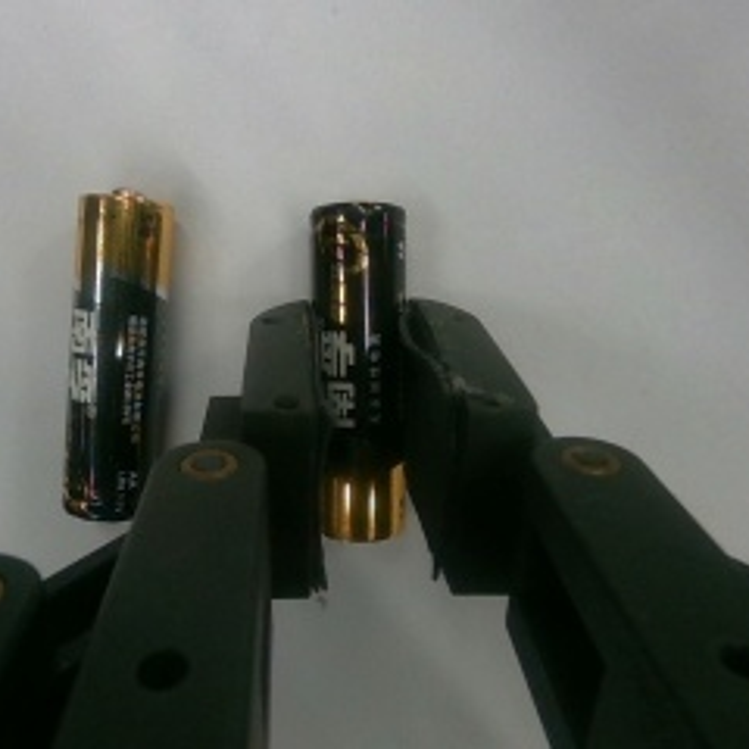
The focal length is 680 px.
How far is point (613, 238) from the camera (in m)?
0.105
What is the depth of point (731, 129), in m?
0.102
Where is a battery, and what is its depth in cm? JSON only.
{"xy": [126, 223], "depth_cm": 9.9}
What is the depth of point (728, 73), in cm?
10.1
